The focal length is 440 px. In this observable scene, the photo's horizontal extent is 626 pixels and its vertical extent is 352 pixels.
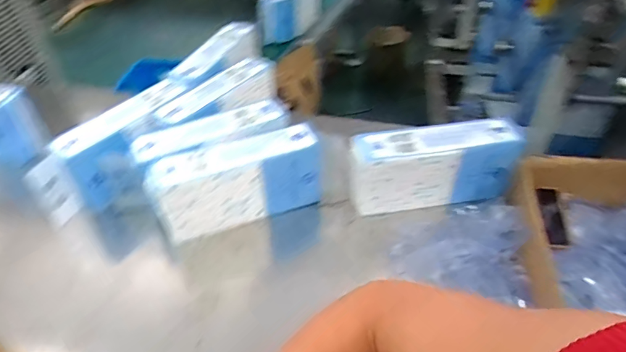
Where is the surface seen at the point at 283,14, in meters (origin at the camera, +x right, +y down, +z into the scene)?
(-0.107, -0.575, 1.553)

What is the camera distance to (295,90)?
132.3cm

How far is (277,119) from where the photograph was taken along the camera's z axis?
0.887m

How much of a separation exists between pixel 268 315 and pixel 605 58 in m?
1.295

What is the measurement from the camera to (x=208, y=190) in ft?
2.633

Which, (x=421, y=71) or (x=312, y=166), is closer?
(x=312, y=166)

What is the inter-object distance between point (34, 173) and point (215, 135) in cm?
34.7

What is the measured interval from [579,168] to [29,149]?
128.3cm

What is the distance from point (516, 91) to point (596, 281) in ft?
4.820

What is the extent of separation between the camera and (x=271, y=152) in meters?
0.807

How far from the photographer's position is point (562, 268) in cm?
86.3

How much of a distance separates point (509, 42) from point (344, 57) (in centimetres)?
93.3

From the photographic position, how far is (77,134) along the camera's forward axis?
877 millimetres

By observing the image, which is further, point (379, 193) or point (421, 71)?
point (421, 71)

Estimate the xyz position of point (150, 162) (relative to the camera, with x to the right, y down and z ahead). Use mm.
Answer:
(-303, -26, 811)

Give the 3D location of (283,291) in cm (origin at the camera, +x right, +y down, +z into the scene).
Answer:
(-6.1, 23.6, 89.1)

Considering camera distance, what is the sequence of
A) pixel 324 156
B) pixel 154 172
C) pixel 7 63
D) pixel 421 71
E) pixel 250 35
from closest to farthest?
pixel 154 172, pixel 324 156, pixel 250 35, pixel 7 63, pixel 421 71

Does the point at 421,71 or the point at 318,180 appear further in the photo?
the point at 421,71

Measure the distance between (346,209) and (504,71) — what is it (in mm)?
1596

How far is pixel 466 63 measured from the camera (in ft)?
8.715

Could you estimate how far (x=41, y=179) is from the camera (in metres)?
0.838

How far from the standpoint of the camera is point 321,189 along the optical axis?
3.034 ft

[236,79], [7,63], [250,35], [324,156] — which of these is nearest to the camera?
[324,156]
